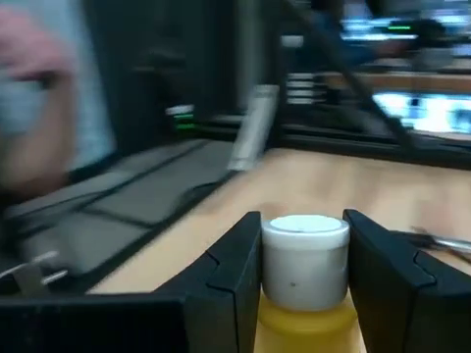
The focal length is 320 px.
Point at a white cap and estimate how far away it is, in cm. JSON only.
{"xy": [304, 238], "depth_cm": 8.4}
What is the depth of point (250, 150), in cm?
49.2
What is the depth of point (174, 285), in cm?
6.1
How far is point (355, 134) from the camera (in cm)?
55.5
